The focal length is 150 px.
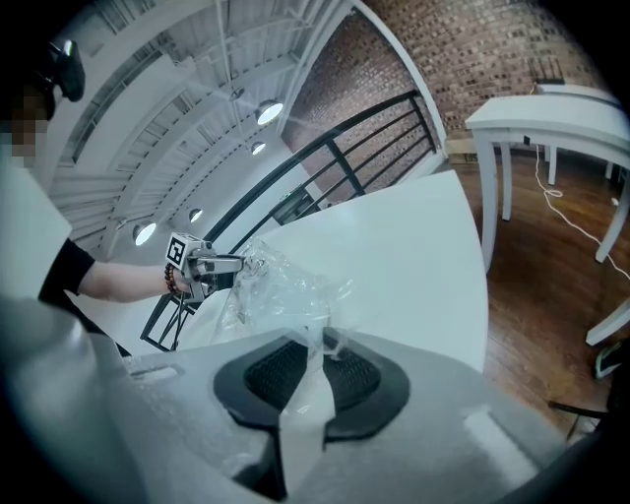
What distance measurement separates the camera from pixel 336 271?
18.5 cm

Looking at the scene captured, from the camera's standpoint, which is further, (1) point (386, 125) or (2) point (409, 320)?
(1) point (386, 125)

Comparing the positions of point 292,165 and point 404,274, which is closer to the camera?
point 404,274

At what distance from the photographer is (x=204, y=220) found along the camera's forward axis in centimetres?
480.8

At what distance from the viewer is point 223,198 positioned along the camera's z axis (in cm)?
488.6

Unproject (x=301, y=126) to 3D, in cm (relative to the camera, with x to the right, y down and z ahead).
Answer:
(-42.3, -376.2, 362.4)

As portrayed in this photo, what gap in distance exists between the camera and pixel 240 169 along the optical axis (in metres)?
4.794

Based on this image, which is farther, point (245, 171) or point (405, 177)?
point (245, 171)

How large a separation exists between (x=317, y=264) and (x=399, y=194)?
16.9 centimetres

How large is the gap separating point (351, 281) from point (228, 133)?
5.219 m

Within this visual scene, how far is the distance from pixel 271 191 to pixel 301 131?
259.2 centimetres

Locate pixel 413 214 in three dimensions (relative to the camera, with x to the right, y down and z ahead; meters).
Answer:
(0.122, -0.049, 0.164)

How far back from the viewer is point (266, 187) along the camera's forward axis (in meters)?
1.049

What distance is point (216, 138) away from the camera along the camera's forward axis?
2973mm

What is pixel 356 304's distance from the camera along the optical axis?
5.24 inches

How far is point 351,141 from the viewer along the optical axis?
2.798 meters

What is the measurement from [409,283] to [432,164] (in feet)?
7.288
